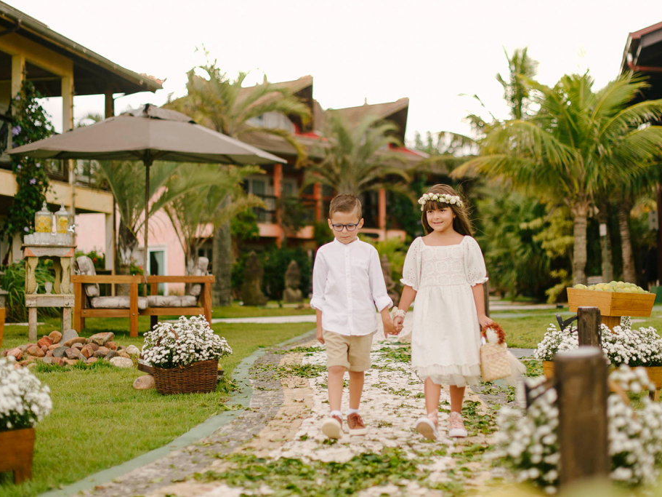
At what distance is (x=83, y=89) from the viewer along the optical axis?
1684 cm

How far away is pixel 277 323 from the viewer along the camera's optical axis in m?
12.4

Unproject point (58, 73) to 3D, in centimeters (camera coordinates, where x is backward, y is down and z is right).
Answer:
(-1469, -386, -603)

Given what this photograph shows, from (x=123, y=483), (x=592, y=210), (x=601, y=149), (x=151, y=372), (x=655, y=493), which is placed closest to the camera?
(x=655, y=493)

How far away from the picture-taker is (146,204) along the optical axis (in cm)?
989

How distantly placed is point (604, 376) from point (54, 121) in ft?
49.6

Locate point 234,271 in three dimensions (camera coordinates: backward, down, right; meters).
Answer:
(-23.78, 0.81, -3.46)

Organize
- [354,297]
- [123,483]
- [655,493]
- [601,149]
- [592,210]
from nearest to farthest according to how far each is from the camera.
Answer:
[655,493]
[123,483]
[354,297]
[601,149]
[592,210]

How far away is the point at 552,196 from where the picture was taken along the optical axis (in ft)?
49.1

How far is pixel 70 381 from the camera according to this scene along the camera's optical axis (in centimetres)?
571

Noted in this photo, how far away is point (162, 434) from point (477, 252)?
7.22 feet

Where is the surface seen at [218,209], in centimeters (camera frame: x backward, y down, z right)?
(-1832, -108, -310)

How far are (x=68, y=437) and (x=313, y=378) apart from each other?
8.50 feet

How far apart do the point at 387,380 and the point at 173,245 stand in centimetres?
2147

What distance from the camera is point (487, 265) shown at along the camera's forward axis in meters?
23.7

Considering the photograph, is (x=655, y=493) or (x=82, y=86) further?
(x=82, y=86)

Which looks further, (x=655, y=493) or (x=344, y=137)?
(x=344, y=137)

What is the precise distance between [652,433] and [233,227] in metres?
22.6

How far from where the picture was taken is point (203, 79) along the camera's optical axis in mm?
17909

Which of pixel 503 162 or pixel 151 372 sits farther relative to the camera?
pixel 503 162

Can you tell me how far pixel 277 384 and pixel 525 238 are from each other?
633 inches

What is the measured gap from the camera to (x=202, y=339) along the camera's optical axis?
535 centimetres

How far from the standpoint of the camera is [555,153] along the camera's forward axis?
12923mm
